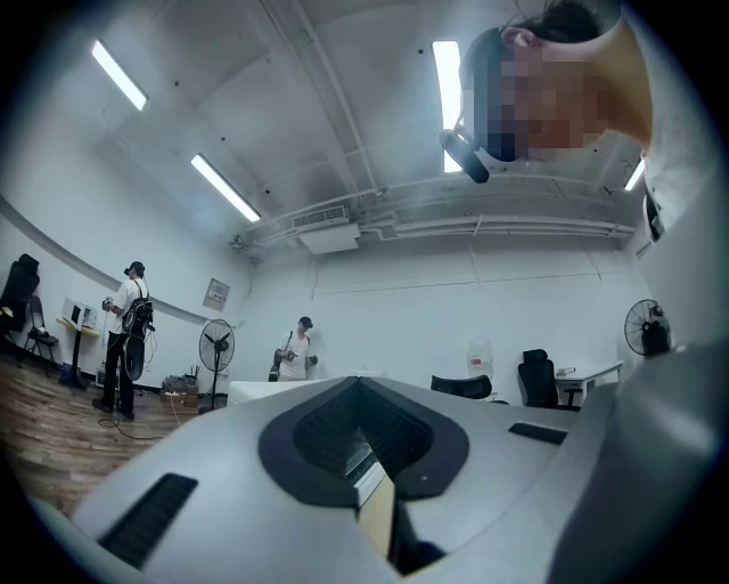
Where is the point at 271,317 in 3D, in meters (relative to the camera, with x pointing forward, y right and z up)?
(3.060, -1.764, -0.497)

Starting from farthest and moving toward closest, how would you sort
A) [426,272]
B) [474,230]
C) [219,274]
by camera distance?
1. [219,274]
2. [426,272]
3. [474,230]

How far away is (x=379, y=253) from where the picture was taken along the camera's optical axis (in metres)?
2.88

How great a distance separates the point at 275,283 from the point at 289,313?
86.5 centimetres

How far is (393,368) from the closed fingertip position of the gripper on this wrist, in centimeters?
229.0

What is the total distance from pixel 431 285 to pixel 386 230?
3.427 feet

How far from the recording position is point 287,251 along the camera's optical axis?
3544mm

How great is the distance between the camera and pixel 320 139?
158.3cm

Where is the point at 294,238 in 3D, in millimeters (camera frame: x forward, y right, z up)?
(3172, -1357, 1046)

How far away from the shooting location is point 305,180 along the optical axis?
227.1 cm

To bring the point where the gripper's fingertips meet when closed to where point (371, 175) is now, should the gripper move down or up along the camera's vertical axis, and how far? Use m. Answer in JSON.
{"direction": "up", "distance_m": 1.684}

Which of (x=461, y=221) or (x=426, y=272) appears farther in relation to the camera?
(x=426, y=272)

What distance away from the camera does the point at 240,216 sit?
2614mm

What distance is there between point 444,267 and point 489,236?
1008mm

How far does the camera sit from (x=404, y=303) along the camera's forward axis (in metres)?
2.43

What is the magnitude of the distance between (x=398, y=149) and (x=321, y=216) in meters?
1.39

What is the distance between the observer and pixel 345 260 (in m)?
3.04

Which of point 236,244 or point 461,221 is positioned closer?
point 461,221

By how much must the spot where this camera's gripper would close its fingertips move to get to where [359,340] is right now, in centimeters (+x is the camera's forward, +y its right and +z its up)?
(231.5, -6.4, -65.0)

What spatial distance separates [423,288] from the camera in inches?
95.97

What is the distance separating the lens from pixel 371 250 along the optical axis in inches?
116.47

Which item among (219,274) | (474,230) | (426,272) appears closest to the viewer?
(474,230)

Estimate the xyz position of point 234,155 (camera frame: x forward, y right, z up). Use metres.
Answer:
(1.698, -1.832, 1.936)

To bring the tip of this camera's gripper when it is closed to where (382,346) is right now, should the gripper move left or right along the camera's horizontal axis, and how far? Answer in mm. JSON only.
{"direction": "right", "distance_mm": 253}

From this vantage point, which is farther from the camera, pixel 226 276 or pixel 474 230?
pixel 226 276

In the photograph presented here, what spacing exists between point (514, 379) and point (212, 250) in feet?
17.46

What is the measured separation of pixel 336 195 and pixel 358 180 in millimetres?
434
